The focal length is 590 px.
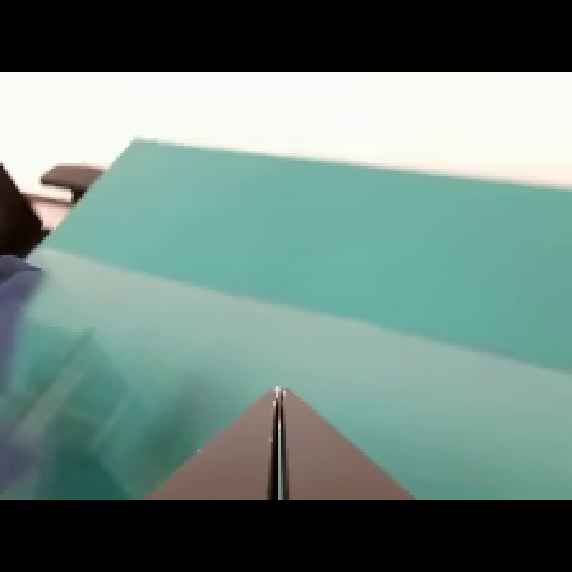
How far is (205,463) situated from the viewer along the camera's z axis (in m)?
0.117

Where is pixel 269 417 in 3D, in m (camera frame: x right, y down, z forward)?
(0.005, 0.025, 0.145)

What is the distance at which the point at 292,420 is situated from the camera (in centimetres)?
14.5

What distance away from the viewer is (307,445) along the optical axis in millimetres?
129

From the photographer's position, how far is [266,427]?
0.138 meters

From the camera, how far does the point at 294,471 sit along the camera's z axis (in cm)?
12.0

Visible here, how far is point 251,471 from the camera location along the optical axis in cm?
11.5

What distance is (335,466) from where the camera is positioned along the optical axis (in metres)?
0.118

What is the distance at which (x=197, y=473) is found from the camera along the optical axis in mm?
113

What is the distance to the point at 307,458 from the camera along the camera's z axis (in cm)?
12.3
